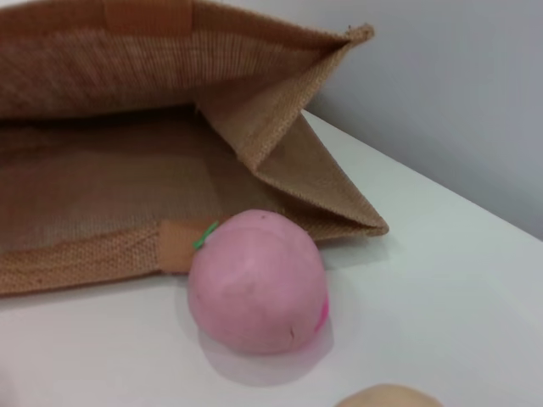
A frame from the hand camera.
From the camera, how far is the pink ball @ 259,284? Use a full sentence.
Seen from the camera, the pink ball @ 259,284 lies at a depth of 20.9 cm.
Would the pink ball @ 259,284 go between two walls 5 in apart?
Yes
